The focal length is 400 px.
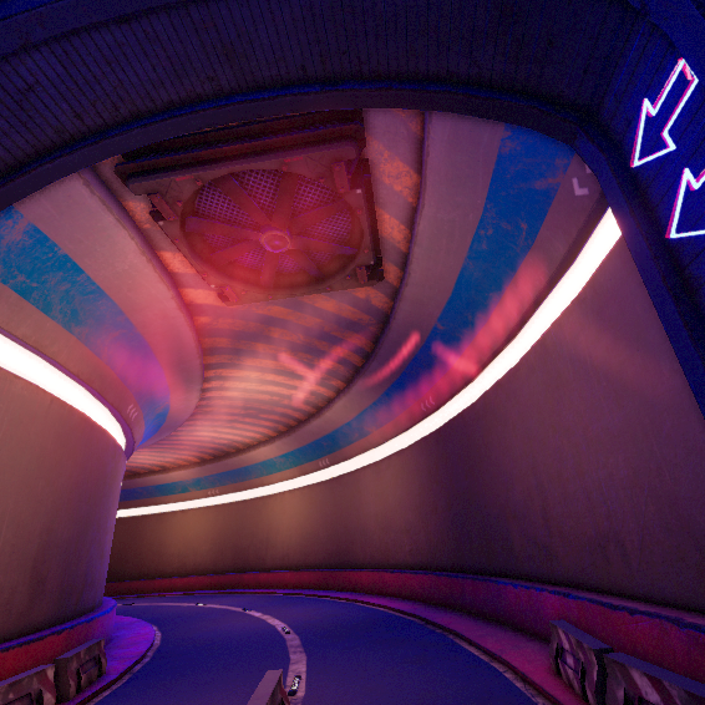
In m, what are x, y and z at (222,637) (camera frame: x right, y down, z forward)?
(-5.13, 11.27, 15.61)

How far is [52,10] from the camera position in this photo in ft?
22.2

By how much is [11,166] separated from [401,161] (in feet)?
27.9

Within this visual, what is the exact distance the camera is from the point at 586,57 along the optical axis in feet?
20.5

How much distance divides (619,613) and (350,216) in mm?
11268

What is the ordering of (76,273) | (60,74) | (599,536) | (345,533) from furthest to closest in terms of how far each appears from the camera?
(345,533), (76,273), (599,536), (60,74)

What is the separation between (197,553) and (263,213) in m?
39.4

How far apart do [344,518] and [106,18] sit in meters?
27.9

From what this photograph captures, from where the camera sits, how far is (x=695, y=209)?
4.95 meters

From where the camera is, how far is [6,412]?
34.4 ft

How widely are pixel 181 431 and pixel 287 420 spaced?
27.8 ft

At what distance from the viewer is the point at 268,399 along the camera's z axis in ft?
86.9

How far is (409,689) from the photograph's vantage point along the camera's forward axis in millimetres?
8242

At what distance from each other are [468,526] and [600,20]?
15837mm

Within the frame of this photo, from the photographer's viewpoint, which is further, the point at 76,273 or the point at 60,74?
the point at 76,273

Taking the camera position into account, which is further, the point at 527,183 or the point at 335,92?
the point at 527,183

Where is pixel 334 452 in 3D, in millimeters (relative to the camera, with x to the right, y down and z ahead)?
(-1330, 7589, 29880)

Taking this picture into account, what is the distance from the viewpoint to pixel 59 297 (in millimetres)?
11357

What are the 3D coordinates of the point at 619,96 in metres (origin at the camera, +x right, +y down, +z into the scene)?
(4.10, -3.91, 6.09)

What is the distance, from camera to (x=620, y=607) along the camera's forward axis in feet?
24.1

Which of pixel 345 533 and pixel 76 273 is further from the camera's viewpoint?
pixel 345 533

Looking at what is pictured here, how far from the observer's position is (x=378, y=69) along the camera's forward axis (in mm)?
7886

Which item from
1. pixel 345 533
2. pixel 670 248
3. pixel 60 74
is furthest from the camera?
pixel 345 533
